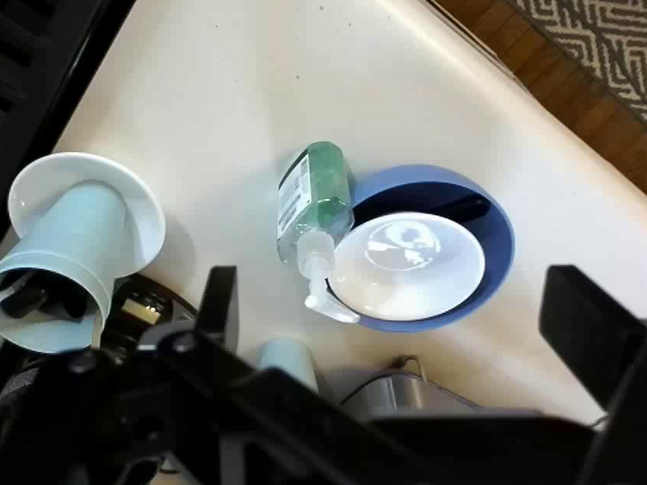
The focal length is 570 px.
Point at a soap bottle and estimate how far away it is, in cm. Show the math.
Pixel: (313, 189)
Edge pixels: (277, 234), (348, 231)
Span in pixels = sqrt((348 - 277)**2 + (234 - 231)**2) = 71 px
True span ~ 5.5 cm
Depth = focal length * true span / span in pixels = 570 * 5.5 / 71 = 44.2 cm
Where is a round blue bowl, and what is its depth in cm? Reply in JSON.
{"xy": [409, 186], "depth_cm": 45.4}
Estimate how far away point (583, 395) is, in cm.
68.2
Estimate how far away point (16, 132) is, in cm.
45.7
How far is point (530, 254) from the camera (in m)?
0.567
